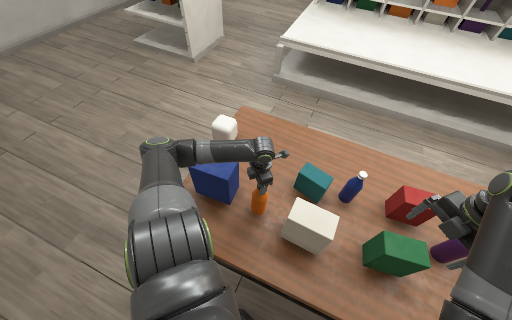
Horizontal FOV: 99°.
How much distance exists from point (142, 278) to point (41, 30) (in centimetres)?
493.4

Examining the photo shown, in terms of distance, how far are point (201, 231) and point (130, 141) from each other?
229.9cm

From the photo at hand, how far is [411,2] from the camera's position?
3176 millimetres

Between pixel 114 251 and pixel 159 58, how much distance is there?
2.723m

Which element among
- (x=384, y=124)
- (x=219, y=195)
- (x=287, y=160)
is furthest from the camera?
(x=384, y=124)

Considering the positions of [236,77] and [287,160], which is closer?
[287,160]

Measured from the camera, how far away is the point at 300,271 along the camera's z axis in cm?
86.6

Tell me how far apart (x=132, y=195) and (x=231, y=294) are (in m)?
1.904

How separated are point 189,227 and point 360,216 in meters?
0.949

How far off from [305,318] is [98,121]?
2.669 metres

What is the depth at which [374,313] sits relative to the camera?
794 mm

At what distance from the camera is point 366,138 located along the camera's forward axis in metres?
2.439

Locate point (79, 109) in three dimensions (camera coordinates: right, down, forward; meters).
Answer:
(-1.994, -0.571, 2.469)

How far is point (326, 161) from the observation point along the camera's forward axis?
1.210m

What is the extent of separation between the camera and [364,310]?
79.8 centimetres

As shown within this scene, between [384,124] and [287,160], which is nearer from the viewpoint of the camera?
[287,160]

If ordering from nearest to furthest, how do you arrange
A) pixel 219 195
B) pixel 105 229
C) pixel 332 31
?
pixel 219 195 → pixel 105 229 → pixel 332 31

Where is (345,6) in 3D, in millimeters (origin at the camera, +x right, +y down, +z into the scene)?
(1445, -2479, 3529)

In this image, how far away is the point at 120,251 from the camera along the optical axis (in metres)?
1.595

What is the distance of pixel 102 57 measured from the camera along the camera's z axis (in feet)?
10.310

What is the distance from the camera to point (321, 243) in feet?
2.632

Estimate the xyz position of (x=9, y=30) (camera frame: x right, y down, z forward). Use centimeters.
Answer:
(-344.9, -181.2, 305.7)

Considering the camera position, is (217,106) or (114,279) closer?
(114,279)
